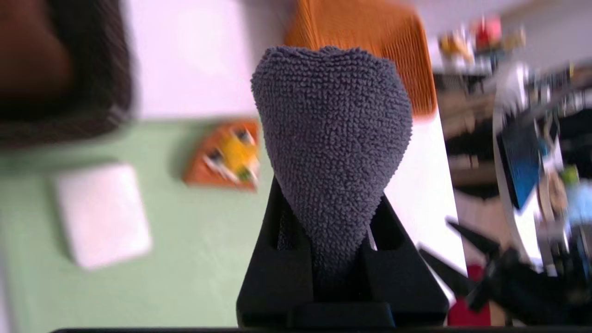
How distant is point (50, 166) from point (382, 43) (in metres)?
0.549

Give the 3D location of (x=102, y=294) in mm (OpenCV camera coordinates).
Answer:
(-175, 120, 272)

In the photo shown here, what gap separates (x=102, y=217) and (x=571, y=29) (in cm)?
329.5

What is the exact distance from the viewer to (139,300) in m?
0.289

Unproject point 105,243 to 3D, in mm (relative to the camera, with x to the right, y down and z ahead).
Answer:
(-162, 68, 255)

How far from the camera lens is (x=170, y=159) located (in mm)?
322

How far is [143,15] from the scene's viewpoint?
327 millimetres

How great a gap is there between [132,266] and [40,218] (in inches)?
3.42

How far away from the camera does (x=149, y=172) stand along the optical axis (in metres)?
0.308

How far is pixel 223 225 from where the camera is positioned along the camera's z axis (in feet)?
1.149

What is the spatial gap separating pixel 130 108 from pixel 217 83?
0.168 meters

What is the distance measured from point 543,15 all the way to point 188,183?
3171 millimetres

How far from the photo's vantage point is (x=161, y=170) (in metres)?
0.315

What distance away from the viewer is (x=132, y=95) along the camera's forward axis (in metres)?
0.218

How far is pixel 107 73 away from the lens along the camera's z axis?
21.2 centimetres

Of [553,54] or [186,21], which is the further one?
[553,54]

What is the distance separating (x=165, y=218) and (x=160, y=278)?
0.200 feet

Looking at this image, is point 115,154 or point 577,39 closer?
point 115,154

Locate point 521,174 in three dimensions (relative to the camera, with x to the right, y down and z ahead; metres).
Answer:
(0.736, 0.033, 0.954)

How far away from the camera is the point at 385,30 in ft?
1.791

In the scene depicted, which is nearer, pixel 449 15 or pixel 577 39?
pixel 449 15

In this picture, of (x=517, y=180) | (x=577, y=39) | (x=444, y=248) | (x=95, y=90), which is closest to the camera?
(x=95, y=90)

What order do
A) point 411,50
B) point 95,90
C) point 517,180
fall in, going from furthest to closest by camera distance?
point 517,180
point 411,50
point 95,90
